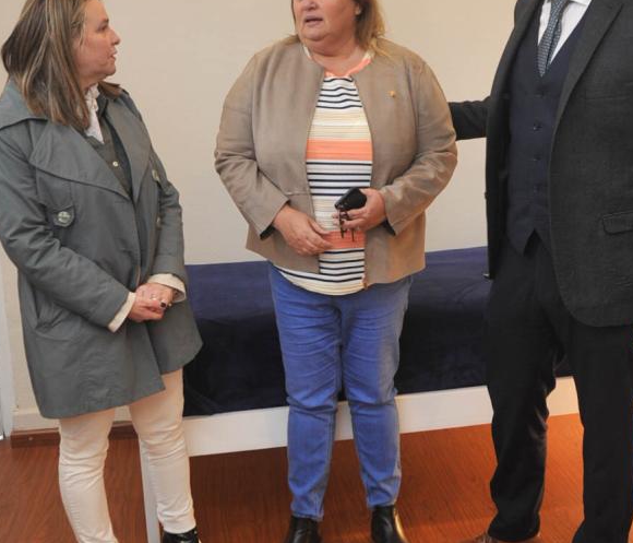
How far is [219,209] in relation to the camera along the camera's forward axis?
3.84 m

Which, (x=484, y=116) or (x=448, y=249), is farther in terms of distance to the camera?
(x=448, y=249)

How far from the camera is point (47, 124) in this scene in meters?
2.26

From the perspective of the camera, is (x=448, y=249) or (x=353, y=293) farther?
(x=448, y=249)

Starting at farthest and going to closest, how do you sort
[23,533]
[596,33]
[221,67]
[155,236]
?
[221,67] → [23,533] → [155,236] → [596,33]

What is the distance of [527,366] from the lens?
2.41m

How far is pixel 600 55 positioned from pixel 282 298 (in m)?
0.98

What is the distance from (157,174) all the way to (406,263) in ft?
2.14

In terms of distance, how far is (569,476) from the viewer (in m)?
3.18

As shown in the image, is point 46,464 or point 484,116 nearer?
point 484,116

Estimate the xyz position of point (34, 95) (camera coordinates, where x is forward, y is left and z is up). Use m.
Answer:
(2.26, 0.61, 0.38)

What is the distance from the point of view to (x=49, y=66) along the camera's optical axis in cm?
226

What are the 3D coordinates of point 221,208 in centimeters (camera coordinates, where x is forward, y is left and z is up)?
(384, 35, 24)

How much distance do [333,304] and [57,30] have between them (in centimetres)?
91

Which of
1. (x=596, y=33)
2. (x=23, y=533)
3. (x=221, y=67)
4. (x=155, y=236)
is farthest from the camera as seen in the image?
(x=221, y=67)

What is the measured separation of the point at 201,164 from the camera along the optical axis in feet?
12.4

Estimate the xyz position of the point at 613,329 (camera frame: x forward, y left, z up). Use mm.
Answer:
(2184, -642, -125)

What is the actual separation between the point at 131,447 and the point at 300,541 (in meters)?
1.14

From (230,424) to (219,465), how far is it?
71 cm

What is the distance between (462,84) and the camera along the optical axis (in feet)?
12.9

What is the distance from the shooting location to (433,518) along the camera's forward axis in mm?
2974

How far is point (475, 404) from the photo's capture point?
290cm

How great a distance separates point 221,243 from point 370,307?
143 cm
